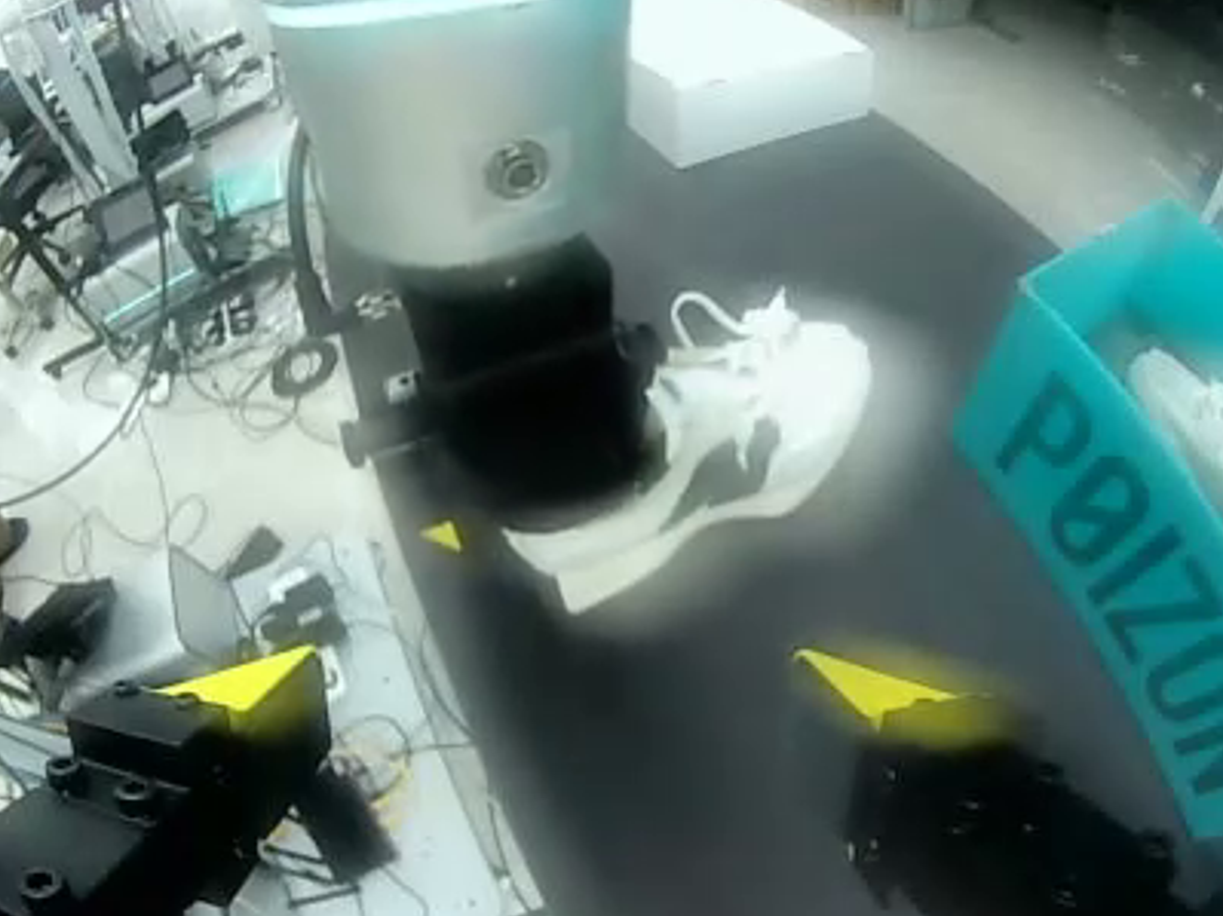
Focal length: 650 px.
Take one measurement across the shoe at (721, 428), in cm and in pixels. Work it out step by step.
Actual span ~ 23.5 cm
Edge pixels: (594, 605), (801, 319)
Apparent span = sqrt((801 - 594)**2 + (605 - 319)**2) = 353 px
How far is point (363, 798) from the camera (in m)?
0.914
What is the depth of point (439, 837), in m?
0.876
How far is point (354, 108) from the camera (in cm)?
13.1
